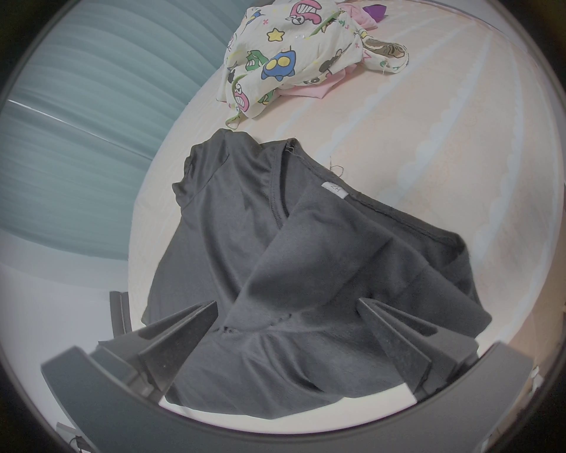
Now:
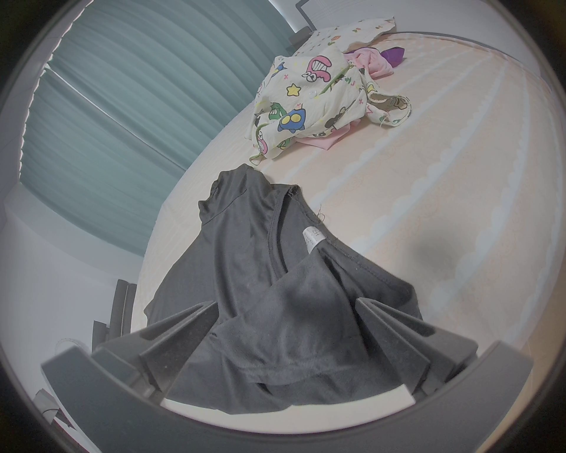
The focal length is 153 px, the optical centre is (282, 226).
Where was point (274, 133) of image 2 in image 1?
[256, 83]
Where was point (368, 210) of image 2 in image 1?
[390, 157]
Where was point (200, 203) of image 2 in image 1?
[174, 186]
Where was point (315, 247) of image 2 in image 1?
[337, 207]
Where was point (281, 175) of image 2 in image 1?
[269, 133]
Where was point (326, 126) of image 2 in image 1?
[321, 69]
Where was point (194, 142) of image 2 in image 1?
[157, 128]
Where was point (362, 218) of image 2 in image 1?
[385, 166]
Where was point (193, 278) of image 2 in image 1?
[184, 273]
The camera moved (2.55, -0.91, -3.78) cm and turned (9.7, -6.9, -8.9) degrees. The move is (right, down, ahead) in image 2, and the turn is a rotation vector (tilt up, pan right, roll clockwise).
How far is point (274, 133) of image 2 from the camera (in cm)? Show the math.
In image 1: (256, 83)
Lens distortion: too large to triangulate
Depth ≈ 20.9 cm
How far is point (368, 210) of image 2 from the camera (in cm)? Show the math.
In image 1: (390, 157)
Lens distortion: too large to triangulate
Depth ≈ 13.9 cm
